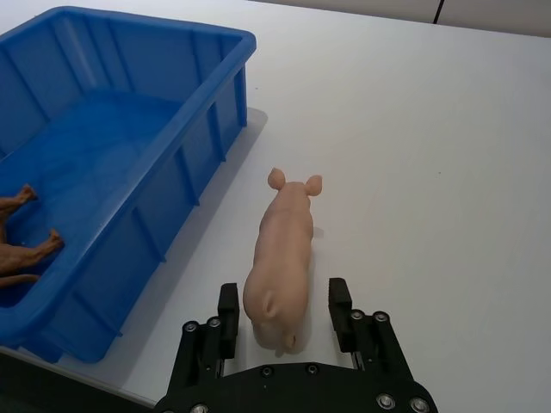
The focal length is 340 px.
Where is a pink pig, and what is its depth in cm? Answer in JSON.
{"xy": [284, 259], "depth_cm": 15.3}
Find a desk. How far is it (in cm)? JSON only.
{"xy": [430, 172], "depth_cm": 26.1}
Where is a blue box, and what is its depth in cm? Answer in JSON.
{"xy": [207, 130], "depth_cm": 22.2}
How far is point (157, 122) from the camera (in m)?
0.293
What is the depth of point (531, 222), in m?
0.230
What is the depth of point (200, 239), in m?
0.220
